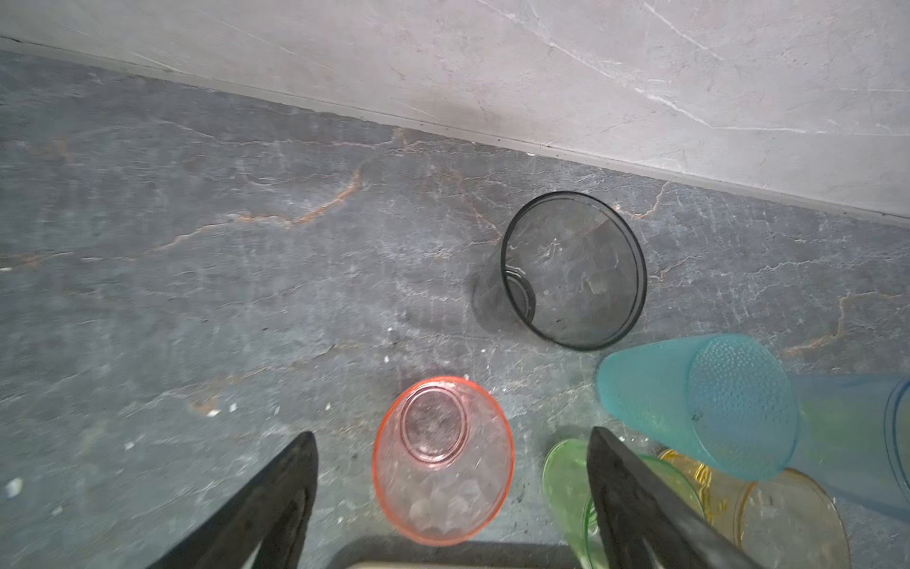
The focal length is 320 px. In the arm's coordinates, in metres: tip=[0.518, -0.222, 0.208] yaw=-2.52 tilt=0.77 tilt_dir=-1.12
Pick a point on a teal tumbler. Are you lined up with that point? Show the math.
Teal tumbler: pixel (703, 392)
Spot straight below the gripper: (419, 401)
Offset right in the picture ≈ 0.164 m
Offset up in the picture ≈ 0.011 m
Picture right, in the arm's axes = (cos(yaw), sin(yaw)) = (cos(-2.52), sin(-2.52)) = (-0.813, -0.582)
Picture up, in the arm's axes = (-sin(yaw), cos(yaw)) = (0.582, -0.813)
Move = offset right × picture right + offset up × picture up = 0.164 × (-0.813, -0.582) + 0.011 × (0.582, -0.813) = (-0.127, -0.104) m
Goal = tip + move = (0.518, -0.222) + (-0.127, -0.104) = (0.391, -0.326) m
Length of the move = √((-0.127)² + (-0.104)²) = 0.164 m
Lined up (within 0.02 m)? 0.164 ≥ 0.02, so no
